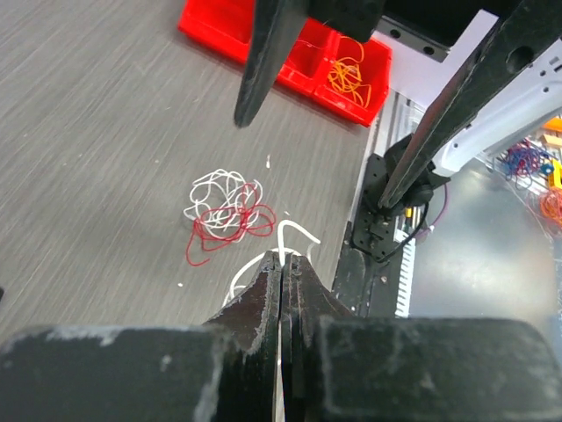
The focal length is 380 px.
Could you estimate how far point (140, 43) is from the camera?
602mm

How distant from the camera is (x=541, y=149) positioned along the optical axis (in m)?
0.859

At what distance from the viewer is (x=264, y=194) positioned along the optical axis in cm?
56.2

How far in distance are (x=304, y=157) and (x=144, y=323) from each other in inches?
13.72

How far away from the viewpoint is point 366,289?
0.552 meters

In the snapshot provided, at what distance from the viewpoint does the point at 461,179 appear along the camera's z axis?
2.496 ft

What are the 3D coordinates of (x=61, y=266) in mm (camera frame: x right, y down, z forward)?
(-237, 61, 418)

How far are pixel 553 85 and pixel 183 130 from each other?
463mm

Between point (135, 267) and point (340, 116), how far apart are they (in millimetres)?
453

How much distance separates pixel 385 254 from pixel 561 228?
1.716 feet

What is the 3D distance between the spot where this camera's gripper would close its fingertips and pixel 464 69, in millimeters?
108

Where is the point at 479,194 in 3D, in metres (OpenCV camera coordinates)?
(0.409, -0.033, 0.761)

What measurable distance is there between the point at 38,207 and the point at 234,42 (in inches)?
15.12

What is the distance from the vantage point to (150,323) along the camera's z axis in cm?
42.5

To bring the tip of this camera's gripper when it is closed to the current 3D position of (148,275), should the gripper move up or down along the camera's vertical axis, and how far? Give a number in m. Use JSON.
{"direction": "down", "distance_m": 0.057}

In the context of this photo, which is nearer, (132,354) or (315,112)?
(132,354)

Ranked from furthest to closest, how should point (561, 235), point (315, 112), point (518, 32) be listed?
point (561, 235), point (315, 112), point (518, 32)

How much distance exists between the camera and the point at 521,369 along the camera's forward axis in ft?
0.100

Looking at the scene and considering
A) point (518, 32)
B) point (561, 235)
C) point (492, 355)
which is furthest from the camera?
point (561, 235)

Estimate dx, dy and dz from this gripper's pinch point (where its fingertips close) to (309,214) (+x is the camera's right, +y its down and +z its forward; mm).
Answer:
(42, -13, 427)

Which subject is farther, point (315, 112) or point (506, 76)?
point (315, 112)

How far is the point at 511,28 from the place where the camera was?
0.135m

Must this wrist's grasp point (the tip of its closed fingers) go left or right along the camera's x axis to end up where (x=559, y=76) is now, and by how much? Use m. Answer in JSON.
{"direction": "right", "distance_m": 0.286}

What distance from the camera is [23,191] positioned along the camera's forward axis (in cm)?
43.8

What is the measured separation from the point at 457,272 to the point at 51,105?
26.07 inches

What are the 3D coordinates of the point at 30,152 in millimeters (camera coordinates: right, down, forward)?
(-299, -70, 461)

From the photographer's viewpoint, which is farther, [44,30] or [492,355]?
[44,30]
